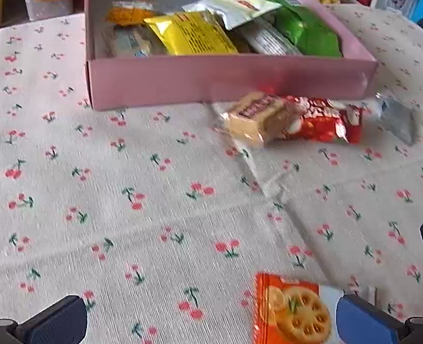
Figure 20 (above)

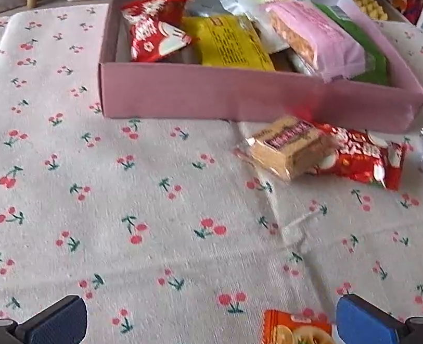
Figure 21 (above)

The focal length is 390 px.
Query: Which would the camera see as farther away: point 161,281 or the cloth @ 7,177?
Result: the cloth @ 7,177
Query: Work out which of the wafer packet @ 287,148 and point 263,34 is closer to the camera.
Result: the wafer packet @ 287,148
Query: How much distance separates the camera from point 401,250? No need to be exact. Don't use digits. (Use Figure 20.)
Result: twenty-three centimetres
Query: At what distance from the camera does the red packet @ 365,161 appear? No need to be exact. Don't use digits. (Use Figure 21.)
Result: twenty-four centimetres
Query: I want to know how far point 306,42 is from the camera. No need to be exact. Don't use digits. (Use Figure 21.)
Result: twenty-six centimetres
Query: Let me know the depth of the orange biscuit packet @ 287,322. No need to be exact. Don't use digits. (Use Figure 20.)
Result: eighteen centimetres
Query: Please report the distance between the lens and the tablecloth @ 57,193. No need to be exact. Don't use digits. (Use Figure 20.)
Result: twenty-three centimetres
